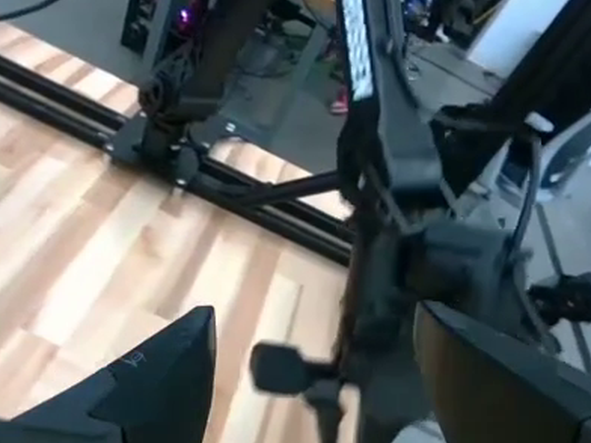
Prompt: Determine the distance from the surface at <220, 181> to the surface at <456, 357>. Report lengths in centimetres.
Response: roughly 66.5 cm

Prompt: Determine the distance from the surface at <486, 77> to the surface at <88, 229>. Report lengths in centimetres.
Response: roughly 411.8 cm

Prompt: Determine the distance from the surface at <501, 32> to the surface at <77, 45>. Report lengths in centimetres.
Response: roughly 327.6 cm

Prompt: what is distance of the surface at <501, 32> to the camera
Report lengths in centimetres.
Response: 404.2 cm.

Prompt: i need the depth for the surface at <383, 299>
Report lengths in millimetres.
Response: Its depth is about 344 mm.

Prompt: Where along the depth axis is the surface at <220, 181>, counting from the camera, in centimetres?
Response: Estimated at 73.2 cm.

